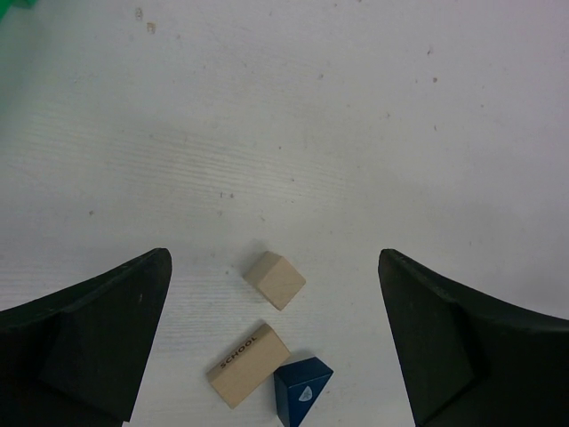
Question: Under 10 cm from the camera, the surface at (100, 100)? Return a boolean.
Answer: False

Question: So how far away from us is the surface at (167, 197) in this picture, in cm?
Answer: 24.5 cm

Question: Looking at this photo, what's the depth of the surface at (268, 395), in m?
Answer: 0.282 m

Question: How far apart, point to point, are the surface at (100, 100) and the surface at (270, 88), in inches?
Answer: 4.8 in

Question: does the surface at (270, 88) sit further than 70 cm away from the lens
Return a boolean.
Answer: False

